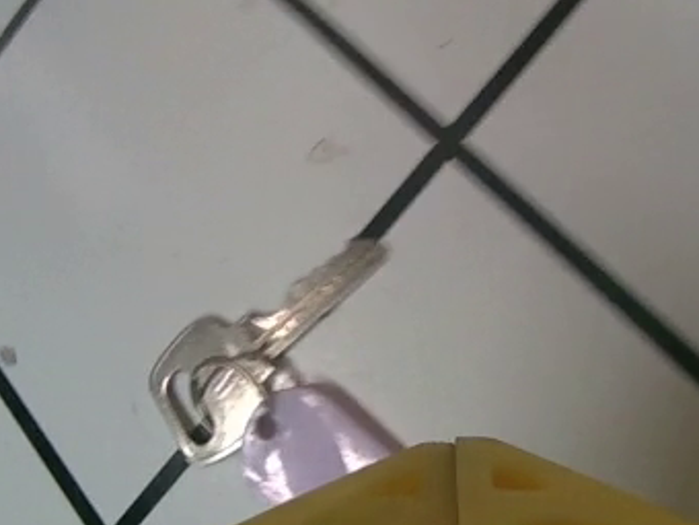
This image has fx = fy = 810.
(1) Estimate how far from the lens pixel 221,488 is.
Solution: Approximately 154mm.
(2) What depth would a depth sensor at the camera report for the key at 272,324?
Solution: 151mm, roughly.
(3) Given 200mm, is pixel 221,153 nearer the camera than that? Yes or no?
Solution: Yes.
